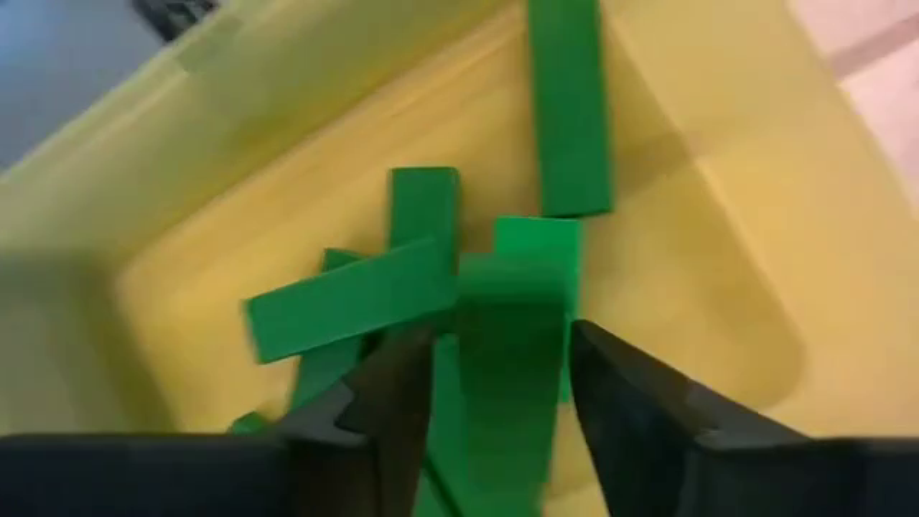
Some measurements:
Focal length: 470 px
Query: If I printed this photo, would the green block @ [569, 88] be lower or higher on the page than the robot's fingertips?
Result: Higher
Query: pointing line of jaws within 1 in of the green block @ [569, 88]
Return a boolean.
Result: False
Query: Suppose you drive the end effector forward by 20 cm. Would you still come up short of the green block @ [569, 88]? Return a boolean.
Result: False
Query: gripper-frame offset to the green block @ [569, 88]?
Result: Right 1.0 in, up 2.2 in and forward 2.7 in
